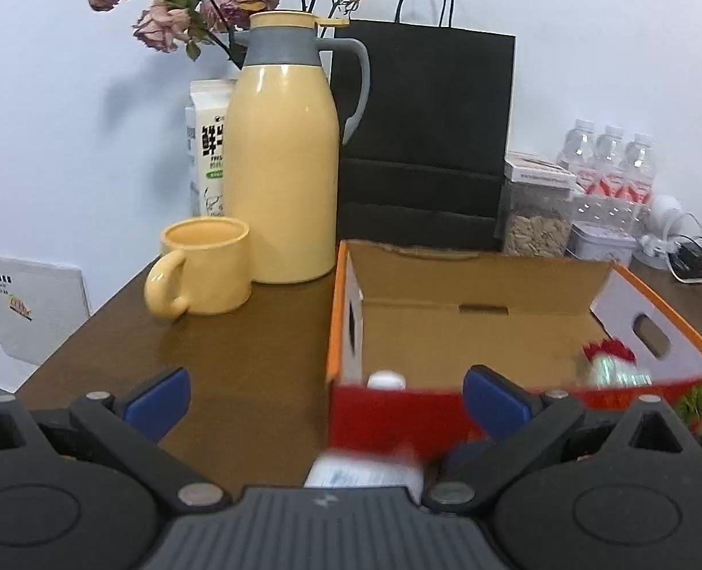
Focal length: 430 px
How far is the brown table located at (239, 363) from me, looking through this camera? 363 millimetres.
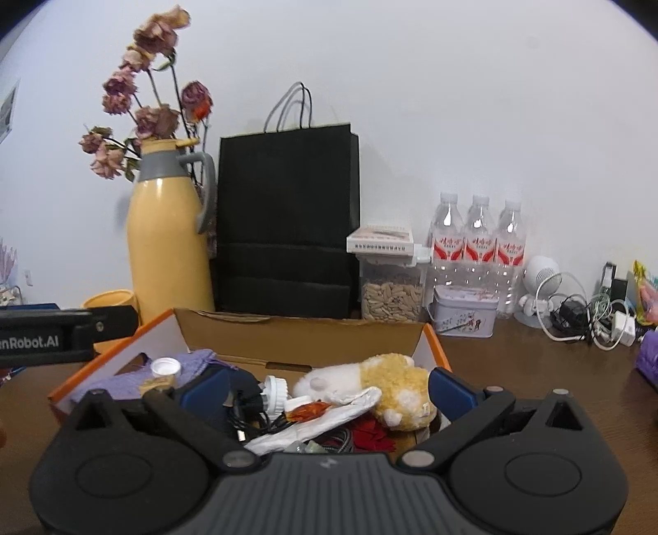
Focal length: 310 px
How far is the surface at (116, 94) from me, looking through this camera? 353 millimetres.
